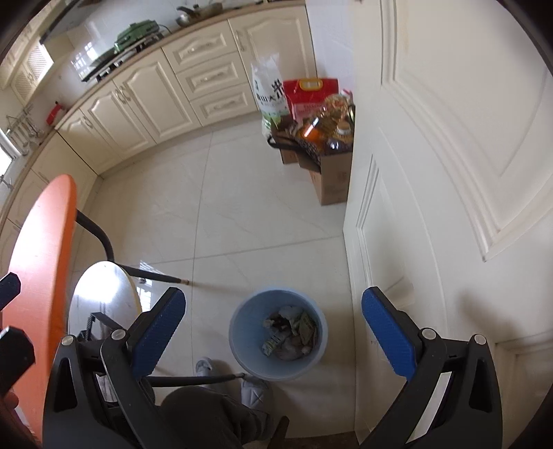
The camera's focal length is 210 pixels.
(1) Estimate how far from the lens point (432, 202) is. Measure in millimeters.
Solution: Roughly 174 millimeters
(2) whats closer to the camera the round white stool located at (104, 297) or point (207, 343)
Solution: The round white stool located at (104, 297)
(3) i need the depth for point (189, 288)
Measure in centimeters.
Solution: Roughly 82.6 centimeters
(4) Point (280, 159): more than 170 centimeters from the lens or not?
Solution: No
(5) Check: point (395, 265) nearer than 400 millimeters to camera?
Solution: Yes
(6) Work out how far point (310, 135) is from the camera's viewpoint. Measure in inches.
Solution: Roughly 27.5 inches
